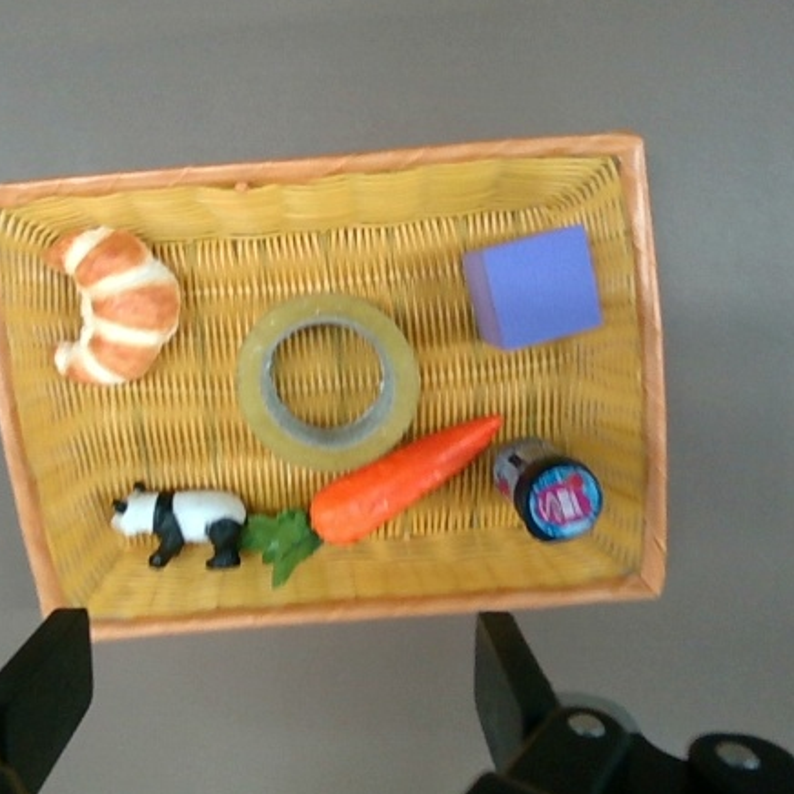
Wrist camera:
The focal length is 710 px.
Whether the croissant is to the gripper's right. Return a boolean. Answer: false
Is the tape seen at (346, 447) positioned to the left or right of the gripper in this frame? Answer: right
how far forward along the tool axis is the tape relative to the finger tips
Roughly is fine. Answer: around 29 cm
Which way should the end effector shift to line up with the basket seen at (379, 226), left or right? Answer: right
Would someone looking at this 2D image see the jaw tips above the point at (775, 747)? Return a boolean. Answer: true
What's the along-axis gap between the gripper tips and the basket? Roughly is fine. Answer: around 31 cm
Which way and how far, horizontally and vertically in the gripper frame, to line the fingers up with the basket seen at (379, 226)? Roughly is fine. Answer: right 4 cm; up 14 cm
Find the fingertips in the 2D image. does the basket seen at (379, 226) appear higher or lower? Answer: higher
